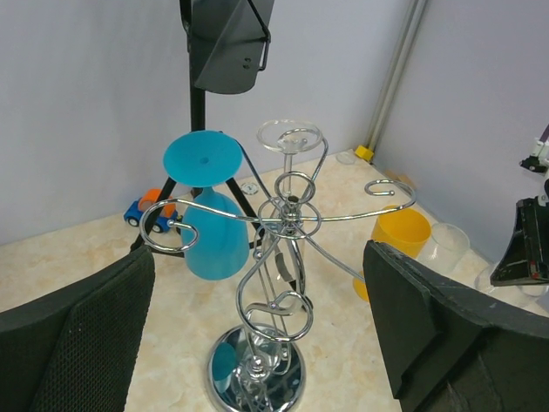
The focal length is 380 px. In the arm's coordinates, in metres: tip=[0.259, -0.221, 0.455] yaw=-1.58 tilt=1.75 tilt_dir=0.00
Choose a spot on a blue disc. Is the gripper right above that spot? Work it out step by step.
Blue disc: pixel (202, 157)
Where the gripper would land: below the image
Gap right in the image: about -0.049 m
Gap up in the image: about 0.203 m
Image right, in the arm's axes = (cos(yaw), sin(yaw)) = (cos(-1.58), sin(-1.58)) = (-0.009, -1.000)
Image up, in the arm's axes = (-sin(yaw), cos(yaw)) = (1.000, -0.009)
Move = gap right * image right + gap up * image up = -0.049 * (-0.009, -1.000) + 0.203 * (1.000, -0.009) = (0.203, 0.047) m
Target = tip + move = (0.259, -0.221) + (0.203, 0.047) = (0.462, -0.174) m
Distance to move = sqrt(0.203^2 + 0.047^2) = 0.208 m
Lined up (within 0.02 m)? 0.208 >= 0.02, so no
